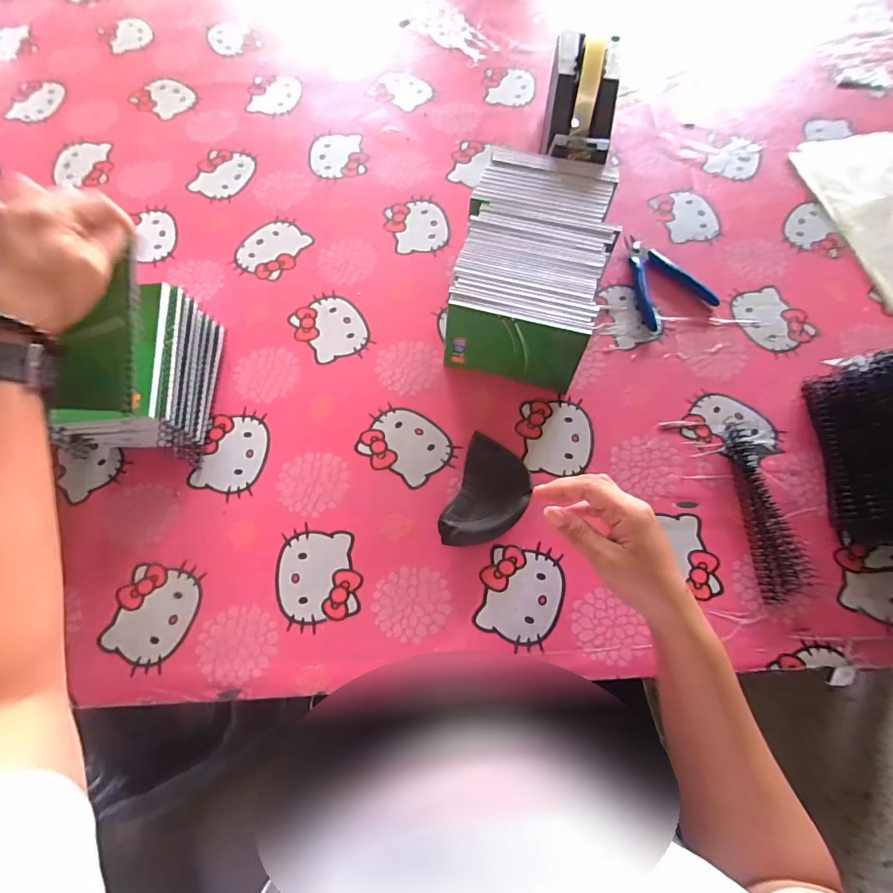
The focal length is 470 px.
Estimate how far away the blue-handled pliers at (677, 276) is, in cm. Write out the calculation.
Edges: (630, 243), (717, 307)
True size across the line of sight ~ 12.1 cm
Size in the image = sqrt((717 - 630)**2 + (307 - 243)**2) = 108 px
Depth = focal length * true size / size in the image = 470 * 12.1 / 108 = 52.7 cm
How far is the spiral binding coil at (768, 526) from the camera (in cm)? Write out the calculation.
Edges: (733, 424), (791, 598)
True size across the line of sight ~ 17.3 cm
Size in the image = sqrt((791 - 733)**2 + (598 - 424)**2) = 183 px
Depth = focal length * true size / size in the image = 470 * 17.3 / 183 = 44.4 cm
